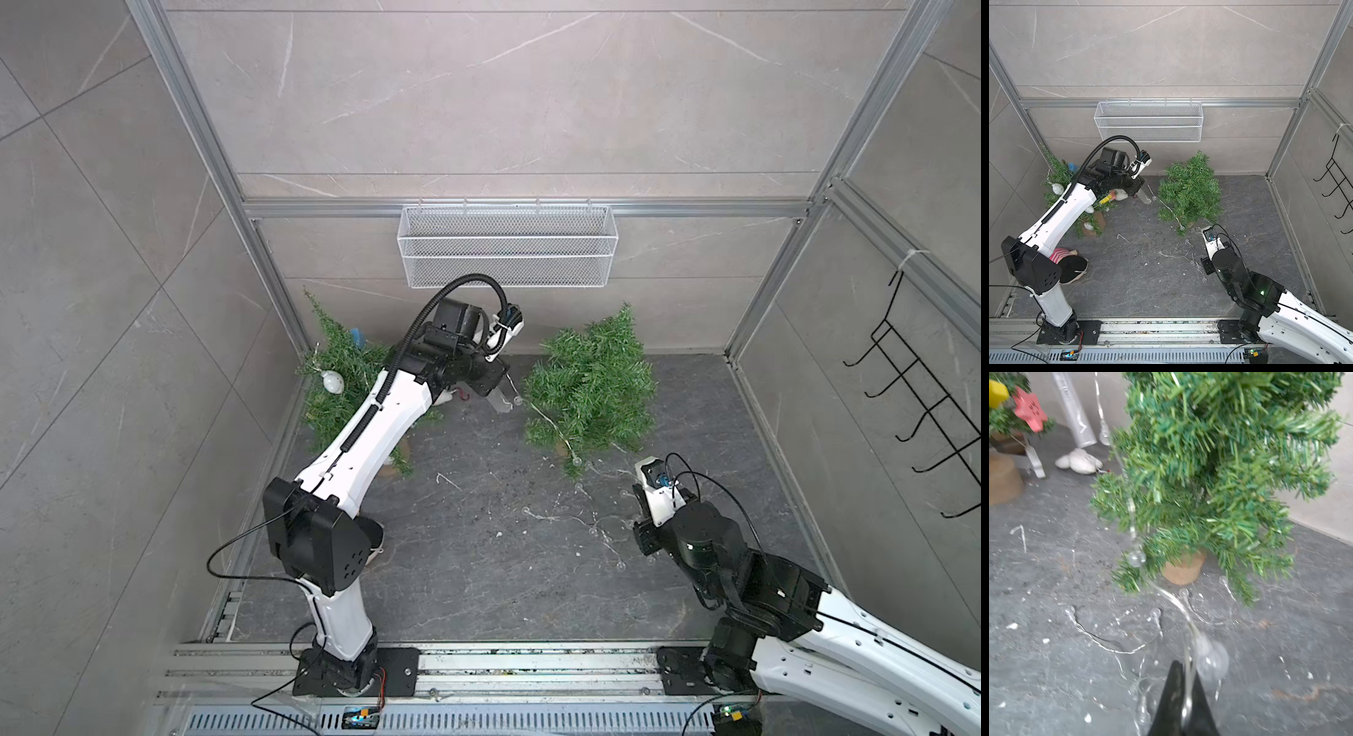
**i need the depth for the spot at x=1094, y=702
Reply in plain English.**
I'd say 0.260 m.

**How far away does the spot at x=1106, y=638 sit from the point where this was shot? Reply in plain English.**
It's about 0.306 m away.

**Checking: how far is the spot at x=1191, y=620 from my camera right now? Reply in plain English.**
Depth: 0.324 m.

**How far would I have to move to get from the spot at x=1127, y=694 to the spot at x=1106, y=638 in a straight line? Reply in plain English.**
Roughly 0.075 m in a straight line.

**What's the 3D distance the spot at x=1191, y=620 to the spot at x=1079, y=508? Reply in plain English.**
About 0.327 m, straight-line.

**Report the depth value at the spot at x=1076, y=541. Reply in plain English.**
It's roughly 0.405 m from the lens.

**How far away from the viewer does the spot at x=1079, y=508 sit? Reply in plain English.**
Roughly 0.459 m.

